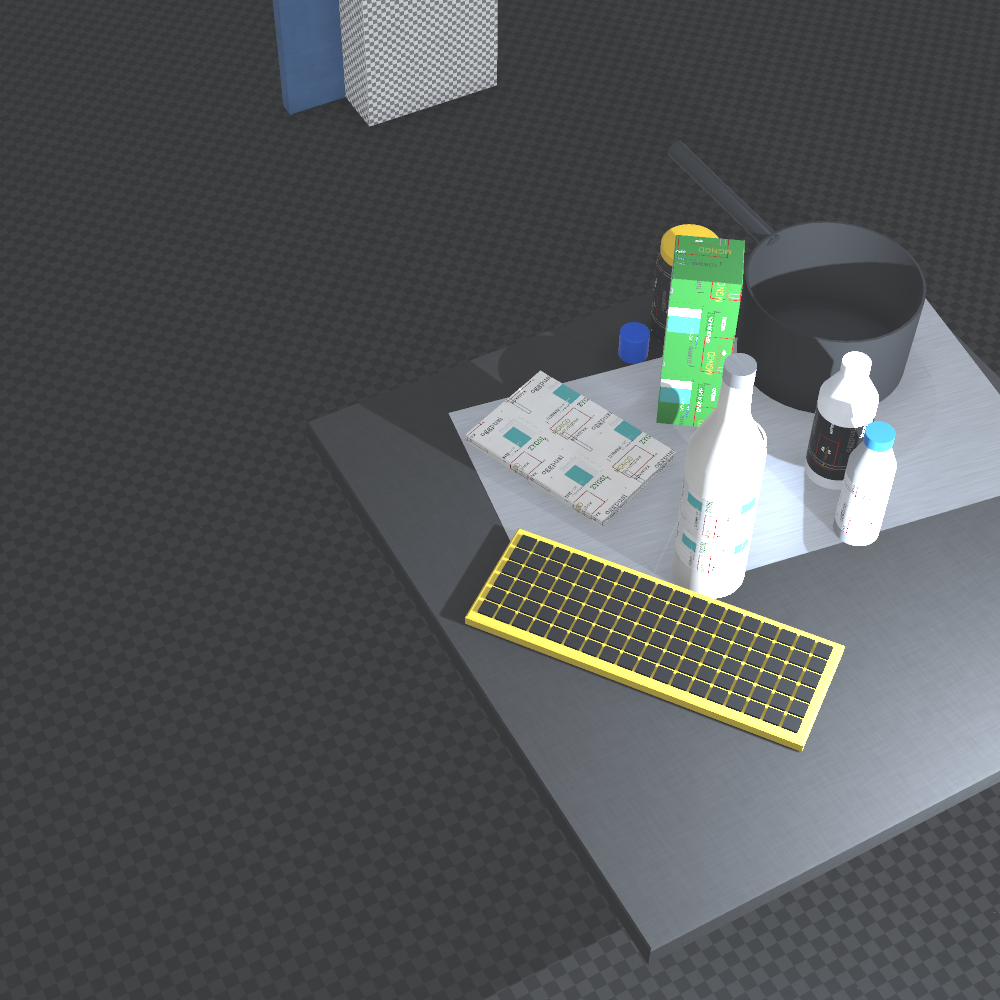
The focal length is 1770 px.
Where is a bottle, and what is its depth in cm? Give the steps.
Pixel: (866, 486)
Opposite edges: (844, 477), (890, 489)
Apparent size = √((890 − 844)² + (489 − 477)²) = 48 px
Actual size ≈ 4.7 cm
Depth = focal length × actual size / apparent size = 1770 × 4.7 / 48 = 173.3 cm
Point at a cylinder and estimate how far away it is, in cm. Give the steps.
Pixel: (634, 342)
Opposite edges: (632, 363), (636, 322)
Apparent size = √((636 − 632)² + (363 − 322)²) = 41 px
Actual size ≈ 4.7 cm
Depth = focal length × actual size / apparent size = 1770 × 4.7 / 41 = 202.9 cm
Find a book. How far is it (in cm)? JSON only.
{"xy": [570, 447], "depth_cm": 193.6}
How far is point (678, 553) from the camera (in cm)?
179.7
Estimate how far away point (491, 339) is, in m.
3.284
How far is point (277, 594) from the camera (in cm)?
289.1
